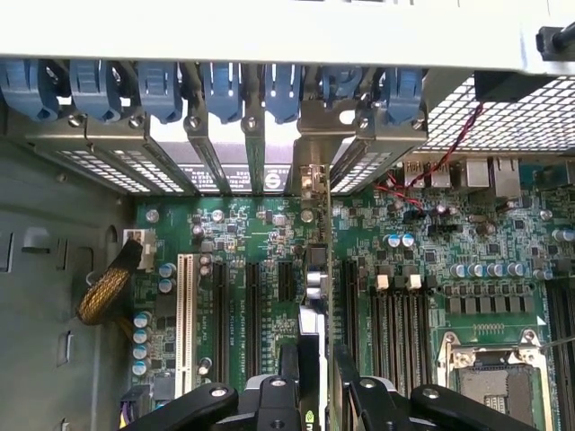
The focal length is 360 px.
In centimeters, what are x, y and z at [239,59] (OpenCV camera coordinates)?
(-1.2, -3.9, 8.7)

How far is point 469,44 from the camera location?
91 millimetres

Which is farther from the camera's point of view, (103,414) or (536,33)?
(103,414)

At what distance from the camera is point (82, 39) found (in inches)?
3.29

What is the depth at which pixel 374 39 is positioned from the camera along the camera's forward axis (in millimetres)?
89

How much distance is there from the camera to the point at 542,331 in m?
0.24

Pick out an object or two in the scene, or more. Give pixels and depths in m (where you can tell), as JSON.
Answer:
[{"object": "gpu", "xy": [314, 279]}, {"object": "motherboard", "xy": [430, 270], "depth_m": 0.237}]

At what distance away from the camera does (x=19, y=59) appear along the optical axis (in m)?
0.10

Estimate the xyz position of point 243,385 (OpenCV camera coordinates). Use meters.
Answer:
(-0.027, 0.103, 0.219)

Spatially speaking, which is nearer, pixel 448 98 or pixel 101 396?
pixel 448 98

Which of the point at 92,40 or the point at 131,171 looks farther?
the point at 131,171

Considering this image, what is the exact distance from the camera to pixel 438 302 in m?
0.23

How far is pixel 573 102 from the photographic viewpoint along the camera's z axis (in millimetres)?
147

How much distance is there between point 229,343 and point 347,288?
3.23 inches

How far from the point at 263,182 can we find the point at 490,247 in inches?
6.44

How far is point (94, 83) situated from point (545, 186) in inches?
11.10

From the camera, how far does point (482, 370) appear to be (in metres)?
0.23

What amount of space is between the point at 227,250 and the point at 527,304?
0.666 feet
